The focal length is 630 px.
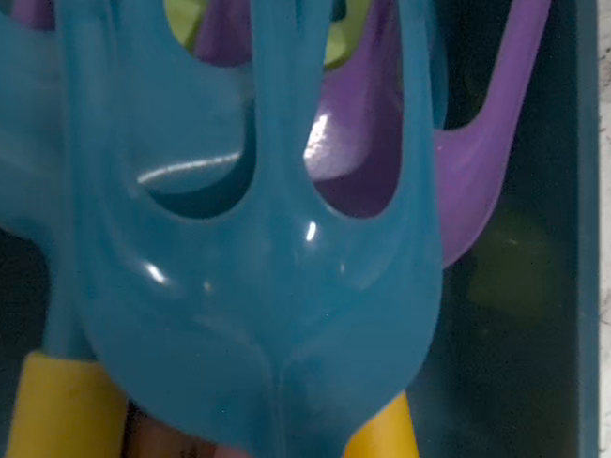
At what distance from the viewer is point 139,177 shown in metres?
0.097

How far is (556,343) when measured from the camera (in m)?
0.139

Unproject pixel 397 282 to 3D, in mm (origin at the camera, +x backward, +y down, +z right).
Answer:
(-105, 8, 15)

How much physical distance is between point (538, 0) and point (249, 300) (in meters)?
0.089

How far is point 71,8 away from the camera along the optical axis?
0.101m

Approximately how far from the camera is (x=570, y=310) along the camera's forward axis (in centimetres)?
13.5

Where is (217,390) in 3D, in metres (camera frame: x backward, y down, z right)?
(-0.094, 0.023, -0.013)

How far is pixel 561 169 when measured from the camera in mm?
138

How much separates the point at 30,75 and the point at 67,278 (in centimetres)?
3.2

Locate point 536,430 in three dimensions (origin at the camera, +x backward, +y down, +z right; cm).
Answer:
(-14.4, 4.3, 5.3)

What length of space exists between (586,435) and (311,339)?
7.2cm

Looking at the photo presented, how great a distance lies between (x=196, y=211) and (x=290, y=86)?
0.026 metres

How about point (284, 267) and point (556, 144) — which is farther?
point (556, 144)

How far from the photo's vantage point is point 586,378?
0.437 ft

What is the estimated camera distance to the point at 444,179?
0.425 ft

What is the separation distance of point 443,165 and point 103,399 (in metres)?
0.077

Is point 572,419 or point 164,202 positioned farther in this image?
point 572,419

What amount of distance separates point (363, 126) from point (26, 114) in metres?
0.058

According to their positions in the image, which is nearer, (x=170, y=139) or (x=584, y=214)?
(x=170, y=139)

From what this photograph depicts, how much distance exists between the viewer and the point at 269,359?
9.5 cm

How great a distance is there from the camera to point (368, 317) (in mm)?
102
